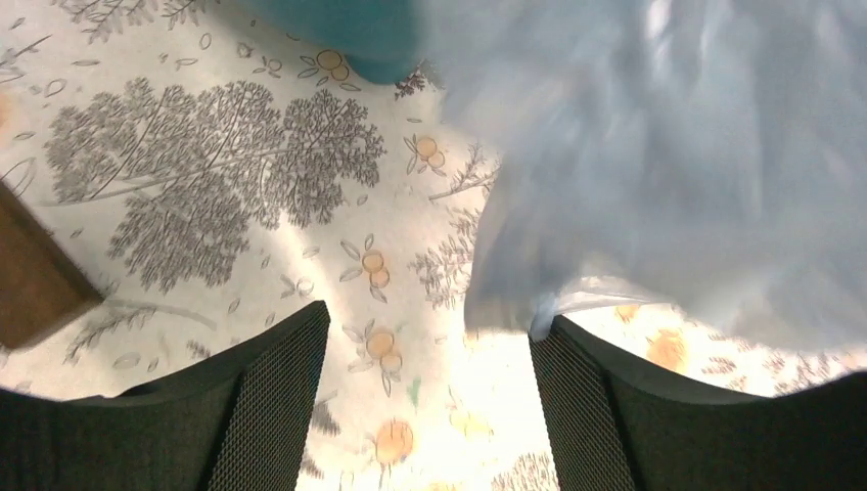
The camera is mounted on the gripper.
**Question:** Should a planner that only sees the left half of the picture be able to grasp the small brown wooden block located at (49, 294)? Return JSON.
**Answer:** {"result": "yes"}

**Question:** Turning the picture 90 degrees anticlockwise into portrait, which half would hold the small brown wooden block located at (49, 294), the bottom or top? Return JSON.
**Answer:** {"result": "bottom"}

